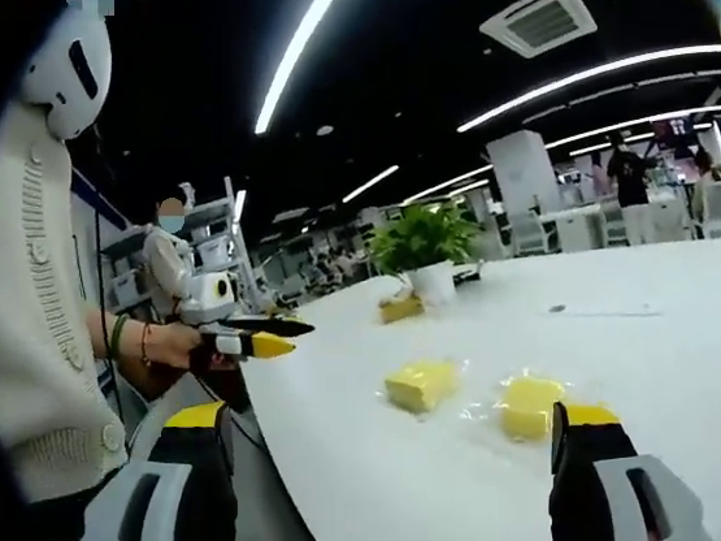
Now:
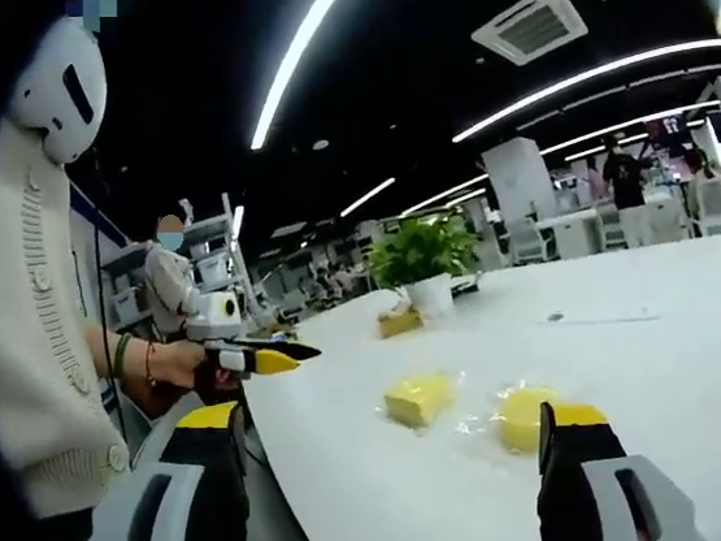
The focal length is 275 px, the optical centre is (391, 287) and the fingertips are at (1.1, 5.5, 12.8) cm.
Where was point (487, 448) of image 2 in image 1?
[490, 435]
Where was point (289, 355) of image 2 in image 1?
[285, 339]
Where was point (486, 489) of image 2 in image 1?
[489, 478]
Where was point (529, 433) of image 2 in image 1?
[532, 421]
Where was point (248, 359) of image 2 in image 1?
[245, 343]
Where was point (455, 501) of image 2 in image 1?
[457, 489]
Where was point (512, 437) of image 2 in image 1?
[515, 425]
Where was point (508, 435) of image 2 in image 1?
[511, 422]
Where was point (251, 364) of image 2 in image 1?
[248, 348]
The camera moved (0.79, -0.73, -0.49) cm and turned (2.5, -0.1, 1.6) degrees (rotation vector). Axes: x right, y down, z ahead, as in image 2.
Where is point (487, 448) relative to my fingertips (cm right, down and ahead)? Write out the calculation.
In image 1: (490, 435)
Lens distortion: large, but it has little effect on this depth
Corrected for the turn = (490, 435) rotated by (-2.5, 0.1, -1.6) degrees = (497, 448)
Parallax in x = 497 - 487 = 10 px
Pixels from centre = 497 - 391 = 106 px
Depth = (focal length * move right - pixels from centre * move ahead) / parallax = (275 * 0.79 - 106 * (-0.49)) / 10 = (217.25 - (-51.94)) / 10 = 269.19 / 10 = 26.9 cm
Right of the camera ~ 11.3 cm
Down from the camera ~ 19.0 cm
Offset = (right, down, depth) - fingertips = (11.3, 19.0, 26.9) - (1.1, 5.5, 12.8) = (10.2, 13.5, 14.1) cm
Is that point where the fingertips would close? no
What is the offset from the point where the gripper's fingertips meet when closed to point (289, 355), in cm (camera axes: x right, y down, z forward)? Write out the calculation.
In image 1: (285, 339)
Lens distortion: small
Corrected for the turn = (285, 339) rotated by (-2.5, 0.1, -1.6) degrees = (286, 354)
Parallax in x = 286 - 289 = -3 px, too small to triangulate
Depth by eye ~ 31.4 cm
Right of the camera ~ -12.7 cm
Down from the camera ~ 8.5 cm
Offset = (right, down, depth) - fingertips = (-12.7, 8.5, 31.4) - (1.1, 5.5, 12.8) = (-13.8, 3.0, 18.6) cm
Is that point where the fingertips would close? no
